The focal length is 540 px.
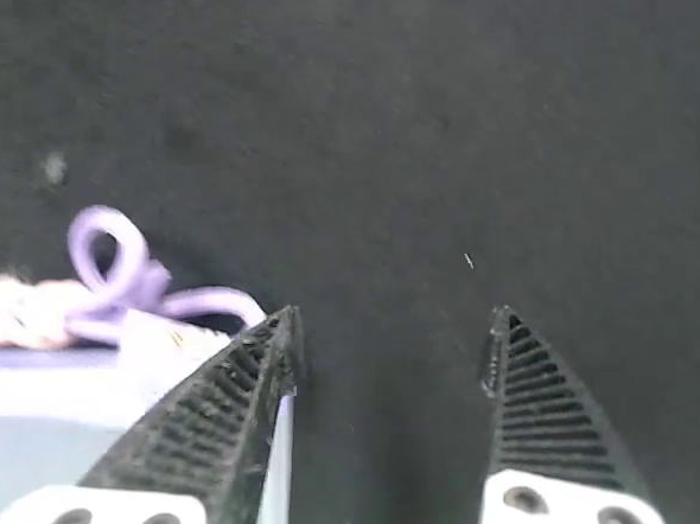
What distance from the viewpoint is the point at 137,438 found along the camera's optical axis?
93 millimetres

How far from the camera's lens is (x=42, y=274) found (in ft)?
0.604

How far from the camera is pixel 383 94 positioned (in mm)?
213

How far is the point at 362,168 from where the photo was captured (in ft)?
0.677

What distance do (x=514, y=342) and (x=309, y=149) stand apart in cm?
11.7

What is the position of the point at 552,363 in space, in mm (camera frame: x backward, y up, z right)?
(-109, -20, 41)

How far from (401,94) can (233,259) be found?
0.306 feet

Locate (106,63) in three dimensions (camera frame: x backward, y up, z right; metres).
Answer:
(-0.201, 0.074, -0.091)

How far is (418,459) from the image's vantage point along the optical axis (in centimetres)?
19.0

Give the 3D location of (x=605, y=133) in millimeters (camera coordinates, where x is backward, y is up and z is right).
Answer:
(-222, 53, 105)

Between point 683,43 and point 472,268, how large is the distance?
0.142 metres

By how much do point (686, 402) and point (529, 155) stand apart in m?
0.112

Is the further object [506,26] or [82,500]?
[506,26]

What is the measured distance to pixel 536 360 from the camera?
11.4 cm

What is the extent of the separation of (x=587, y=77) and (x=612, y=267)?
0.080 meters

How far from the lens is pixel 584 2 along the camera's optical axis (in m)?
0.231

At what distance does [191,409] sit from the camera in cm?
10.2

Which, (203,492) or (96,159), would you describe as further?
(96,159)

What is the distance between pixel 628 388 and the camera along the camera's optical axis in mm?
204

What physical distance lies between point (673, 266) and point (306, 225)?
0.480 ft

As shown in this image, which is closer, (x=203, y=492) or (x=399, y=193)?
(x=203, y=492)
